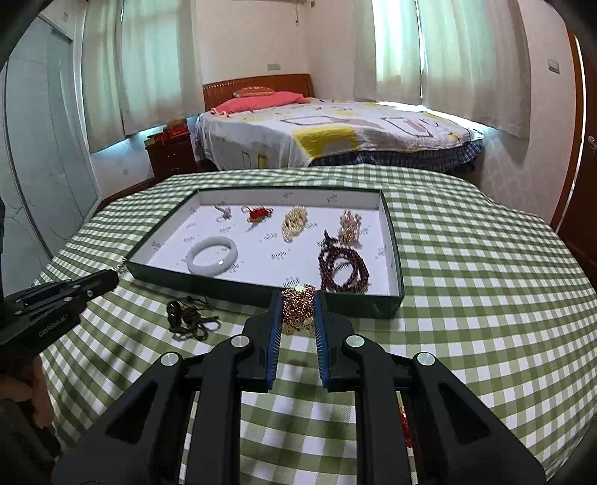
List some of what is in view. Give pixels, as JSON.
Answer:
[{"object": "dark red bead bracelet", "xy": [343, 271]}, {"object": "gold chain bracelet", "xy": [297, 310]}]

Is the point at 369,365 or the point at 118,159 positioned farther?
the point at 118,159

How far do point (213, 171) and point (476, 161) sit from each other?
239.6 centimetres

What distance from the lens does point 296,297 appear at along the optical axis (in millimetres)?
126

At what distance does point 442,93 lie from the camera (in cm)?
115.7

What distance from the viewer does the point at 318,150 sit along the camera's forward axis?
634 mm

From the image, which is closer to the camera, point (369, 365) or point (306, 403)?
point (369, 365)

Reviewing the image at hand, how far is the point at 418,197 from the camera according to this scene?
1.220 ft

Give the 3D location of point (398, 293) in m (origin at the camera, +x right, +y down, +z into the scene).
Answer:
(0.088, 0.046, 0.186)

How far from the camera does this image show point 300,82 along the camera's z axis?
2411mm

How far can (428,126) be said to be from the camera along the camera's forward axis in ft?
3.242

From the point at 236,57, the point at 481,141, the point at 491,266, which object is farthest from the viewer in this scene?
the point at 236,57

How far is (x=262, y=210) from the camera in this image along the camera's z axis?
350 millimetres

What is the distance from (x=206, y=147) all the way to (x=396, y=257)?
202.2 centimetres

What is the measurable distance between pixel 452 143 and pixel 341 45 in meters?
1.804

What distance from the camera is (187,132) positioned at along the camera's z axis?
1830 mm

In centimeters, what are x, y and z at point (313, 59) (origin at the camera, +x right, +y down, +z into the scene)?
(19.6, -227.7, 223.1)

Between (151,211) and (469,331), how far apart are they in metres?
0.578
